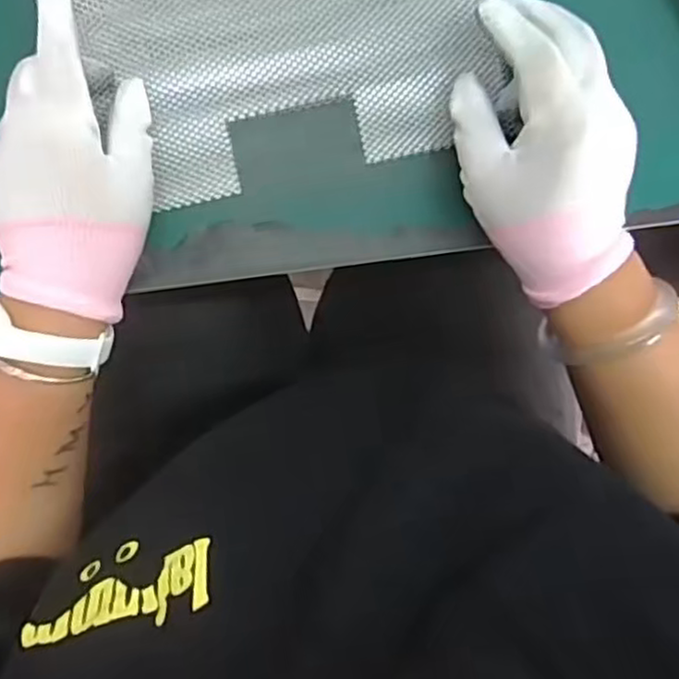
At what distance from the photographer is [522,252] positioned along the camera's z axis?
1.275 ft

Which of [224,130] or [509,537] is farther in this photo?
[224,130]

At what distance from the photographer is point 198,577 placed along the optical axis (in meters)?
0.268

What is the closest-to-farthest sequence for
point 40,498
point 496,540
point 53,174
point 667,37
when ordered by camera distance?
point 496,540 → point 53,174 → point 40,498 → point 667,37

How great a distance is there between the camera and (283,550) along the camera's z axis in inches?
11.19

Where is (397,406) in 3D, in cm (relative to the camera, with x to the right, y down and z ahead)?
(2.6, 3.1, 35.3)

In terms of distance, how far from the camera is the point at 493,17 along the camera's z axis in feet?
1.154

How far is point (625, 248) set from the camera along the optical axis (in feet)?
1.300

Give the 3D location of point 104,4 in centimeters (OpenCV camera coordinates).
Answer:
(-12.9, -18.5, 35.4)

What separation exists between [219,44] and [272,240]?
0.118 m

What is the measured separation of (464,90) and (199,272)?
0.183 meters

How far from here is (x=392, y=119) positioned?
0.401 meters

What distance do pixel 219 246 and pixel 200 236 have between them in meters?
0.013

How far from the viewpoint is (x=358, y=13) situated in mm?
392

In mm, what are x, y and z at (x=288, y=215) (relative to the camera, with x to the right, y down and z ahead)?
(-33, -77, 412)

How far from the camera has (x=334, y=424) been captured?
0.336 meters

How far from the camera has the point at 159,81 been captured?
1.226 ft

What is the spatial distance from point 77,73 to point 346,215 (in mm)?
175

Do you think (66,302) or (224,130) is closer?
(66,302)

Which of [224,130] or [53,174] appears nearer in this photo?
[53,174]

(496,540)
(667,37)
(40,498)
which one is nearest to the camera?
(496,540)

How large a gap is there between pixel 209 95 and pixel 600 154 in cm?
21.3

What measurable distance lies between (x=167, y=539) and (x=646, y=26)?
0.392 meters
